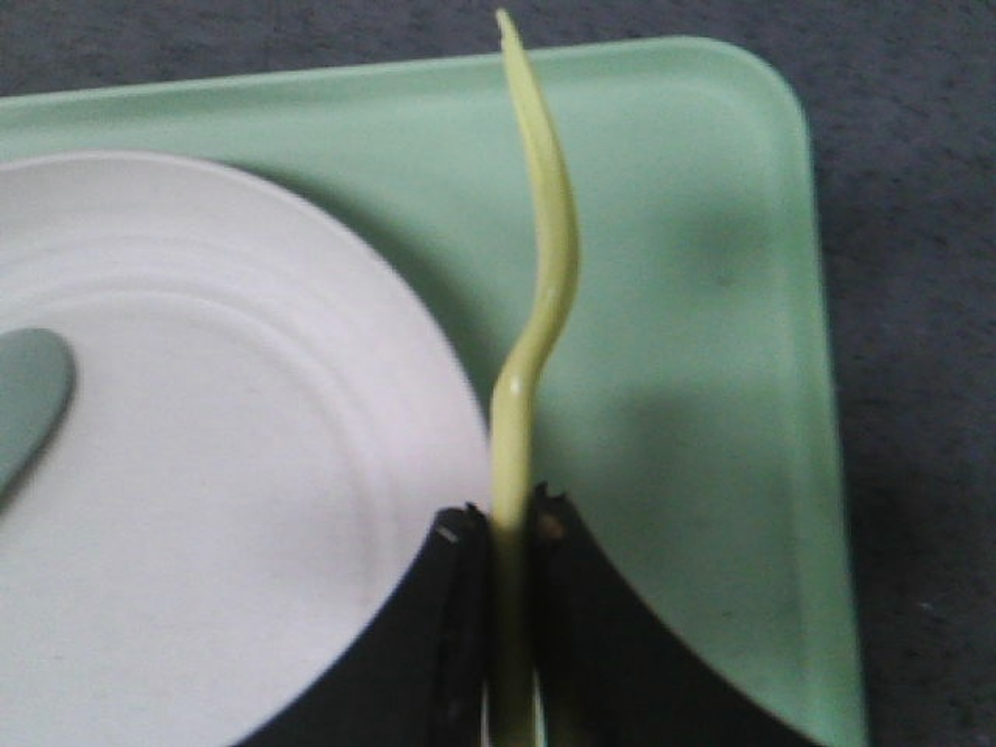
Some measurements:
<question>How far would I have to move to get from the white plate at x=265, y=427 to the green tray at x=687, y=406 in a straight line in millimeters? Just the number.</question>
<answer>113</answer>
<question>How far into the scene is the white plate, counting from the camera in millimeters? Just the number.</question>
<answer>209</answer>
